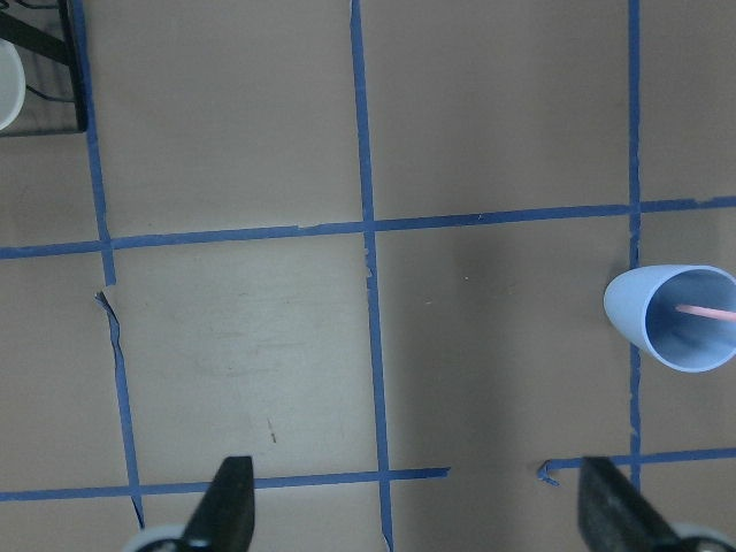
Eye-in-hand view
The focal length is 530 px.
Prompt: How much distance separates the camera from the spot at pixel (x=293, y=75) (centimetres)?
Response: Around 46.8 cm.

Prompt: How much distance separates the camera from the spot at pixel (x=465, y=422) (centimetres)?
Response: Around 50.4 cm.

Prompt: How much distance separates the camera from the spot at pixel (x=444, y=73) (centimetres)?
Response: Around 46.7 cm.

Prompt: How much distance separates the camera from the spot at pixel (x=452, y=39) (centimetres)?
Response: Around 46.4 cm.

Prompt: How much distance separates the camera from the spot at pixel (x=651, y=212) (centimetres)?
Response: Around 48.1 cm.

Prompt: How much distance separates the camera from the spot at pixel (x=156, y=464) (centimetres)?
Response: Around 50.9 cm.

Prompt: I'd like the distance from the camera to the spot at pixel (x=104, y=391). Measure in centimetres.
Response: Around 50.1 cm.

